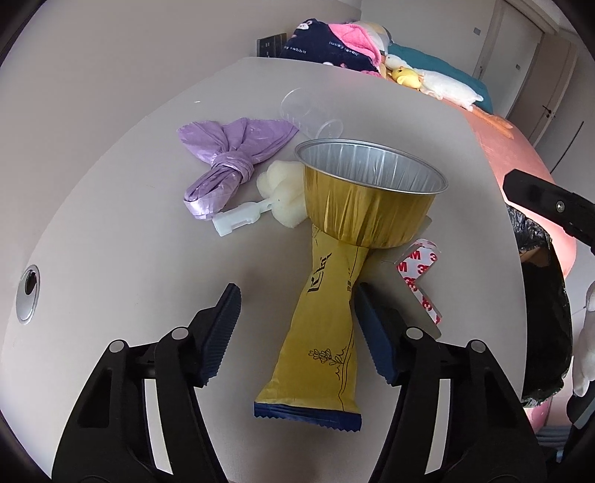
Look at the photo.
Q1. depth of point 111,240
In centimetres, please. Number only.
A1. 13.7

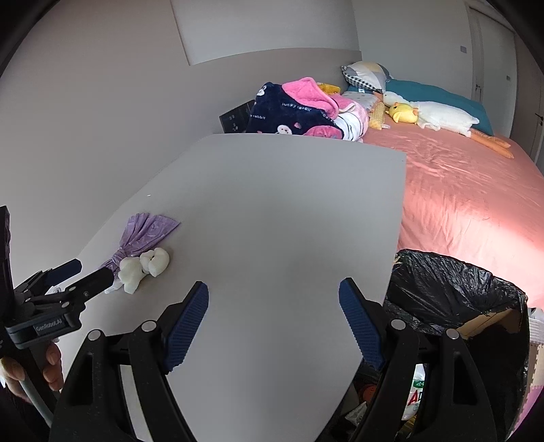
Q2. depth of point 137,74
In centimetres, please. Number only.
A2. 28.5

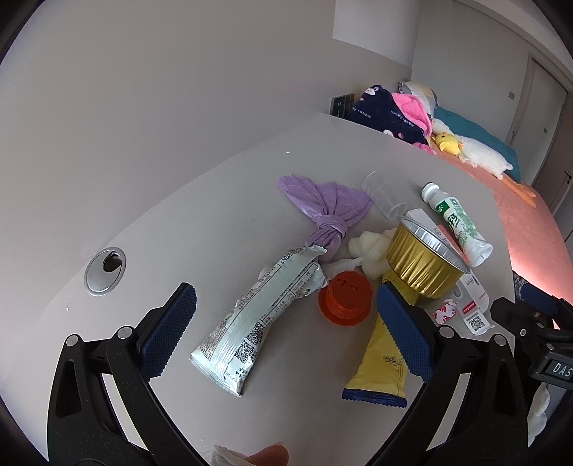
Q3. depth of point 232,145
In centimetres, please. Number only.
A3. 33.0

